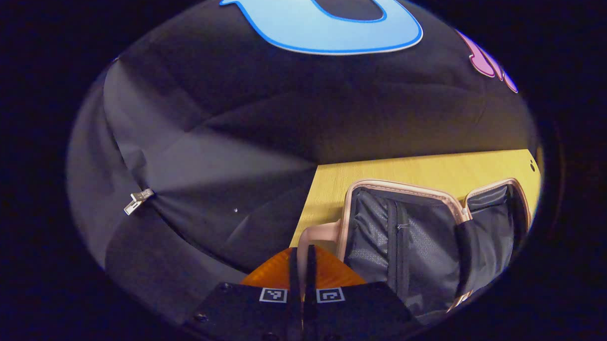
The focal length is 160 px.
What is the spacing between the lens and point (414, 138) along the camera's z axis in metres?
0.31

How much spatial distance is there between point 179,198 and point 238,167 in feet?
0.67

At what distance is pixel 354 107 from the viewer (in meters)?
0.27

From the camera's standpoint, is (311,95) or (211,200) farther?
(211,200)

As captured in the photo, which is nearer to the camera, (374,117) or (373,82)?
(373,82)

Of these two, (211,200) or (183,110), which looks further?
(211,200)

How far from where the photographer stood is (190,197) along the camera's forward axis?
0.36m

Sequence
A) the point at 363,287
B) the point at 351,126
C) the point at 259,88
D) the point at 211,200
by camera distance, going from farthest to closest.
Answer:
the point at 211,200
the point at 351,126
the point at 259,88
the point at 363,287

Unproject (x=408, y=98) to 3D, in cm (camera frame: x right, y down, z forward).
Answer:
(19.5, -15.6, 22.5)

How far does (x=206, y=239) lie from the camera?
394 mm

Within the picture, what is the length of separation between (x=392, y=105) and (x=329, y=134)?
0.16 meters

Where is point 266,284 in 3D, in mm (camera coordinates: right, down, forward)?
(-23, 77, 71)

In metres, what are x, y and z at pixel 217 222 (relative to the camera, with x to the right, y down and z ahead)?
(-0.266, 0.181, 0.423)

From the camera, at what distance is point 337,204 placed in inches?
14.73

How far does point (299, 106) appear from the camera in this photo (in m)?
0.29

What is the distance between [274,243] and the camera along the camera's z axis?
443 mm

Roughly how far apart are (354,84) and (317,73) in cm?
6.5

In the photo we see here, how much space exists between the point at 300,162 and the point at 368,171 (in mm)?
193

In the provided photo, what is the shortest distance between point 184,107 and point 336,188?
1.505 feet

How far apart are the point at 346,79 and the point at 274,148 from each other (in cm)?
25.4

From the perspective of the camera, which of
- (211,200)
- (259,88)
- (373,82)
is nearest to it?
(373,82)

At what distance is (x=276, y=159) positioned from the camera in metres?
0.43

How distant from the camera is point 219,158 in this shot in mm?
381
